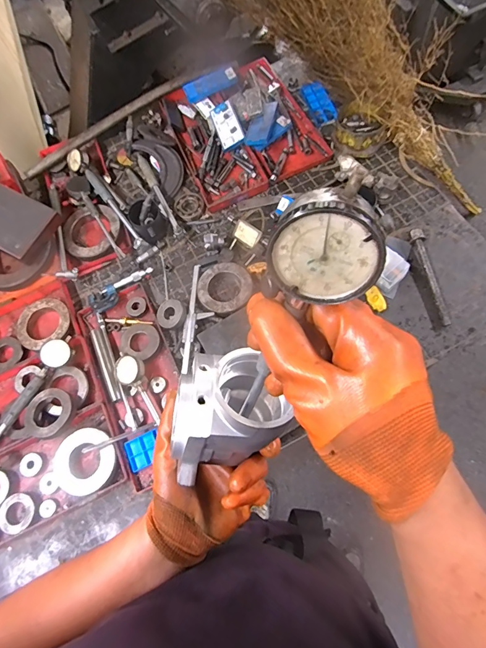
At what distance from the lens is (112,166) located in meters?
0.998

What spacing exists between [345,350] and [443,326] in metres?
0.628

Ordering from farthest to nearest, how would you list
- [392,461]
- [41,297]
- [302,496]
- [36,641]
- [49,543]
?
[302,496]
[41,297]
[49,543]
[36,641]
[392,461]

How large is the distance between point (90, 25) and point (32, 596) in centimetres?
129.7

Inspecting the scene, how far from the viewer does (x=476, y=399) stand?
59.98 inches

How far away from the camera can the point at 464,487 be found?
0.218m

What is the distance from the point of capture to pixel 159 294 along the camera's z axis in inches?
33.21

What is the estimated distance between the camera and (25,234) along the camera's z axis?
0.813m

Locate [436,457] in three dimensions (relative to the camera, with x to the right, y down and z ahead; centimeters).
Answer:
(10.3, 7.2, 20.7)

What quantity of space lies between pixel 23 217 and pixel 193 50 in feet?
2.390

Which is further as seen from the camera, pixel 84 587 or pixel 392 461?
pixel 84 587

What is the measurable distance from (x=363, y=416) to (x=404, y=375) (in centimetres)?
3.0

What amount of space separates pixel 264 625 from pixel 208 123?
1.033m

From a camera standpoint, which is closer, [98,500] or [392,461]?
[392,461]

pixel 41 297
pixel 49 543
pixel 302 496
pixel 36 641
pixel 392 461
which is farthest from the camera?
pixel 302 496

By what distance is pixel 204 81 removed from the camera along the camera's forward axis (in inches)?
40.21

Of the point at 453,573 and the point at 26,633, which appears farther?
the point at 26,633

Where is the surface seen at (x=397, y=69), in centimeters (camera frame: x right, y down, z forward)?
(30.8, -50.9, 77.4)

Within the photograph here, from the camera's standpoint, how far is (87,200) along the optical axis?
92.9 centimetres

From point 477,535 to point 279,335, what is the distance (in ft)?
0.495

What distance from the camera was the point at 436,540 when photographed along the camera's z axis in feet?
0.676

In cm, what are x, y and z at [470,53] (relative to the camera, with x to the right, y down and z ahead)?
(106.5, -126.5, 181.1)

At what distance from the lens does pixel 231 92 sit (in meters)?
1.012
